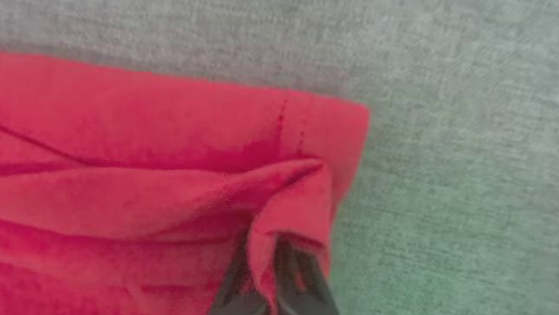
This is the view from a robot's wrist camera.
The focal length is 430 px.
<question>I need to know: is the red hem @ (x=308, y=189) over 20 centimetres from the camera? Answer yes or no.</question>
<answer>no</answer>
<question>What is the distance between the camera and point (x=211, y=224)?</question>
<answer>9.7 centimetres</answer>
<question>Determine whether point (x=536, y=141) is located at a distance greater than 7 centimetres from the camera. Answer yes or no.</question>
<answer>yes</answer>
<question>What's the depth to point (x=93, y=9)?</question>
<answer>9.9 centimetres</answer>
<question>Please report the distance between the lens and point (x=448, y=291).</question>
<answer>10.5 centimetres</answer>
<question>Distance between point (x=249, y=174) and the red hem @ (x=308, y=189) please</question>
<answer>1.3 centimetres</answer>
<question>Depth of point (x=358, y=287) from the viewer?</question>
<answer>10.6 centimetres</answer>
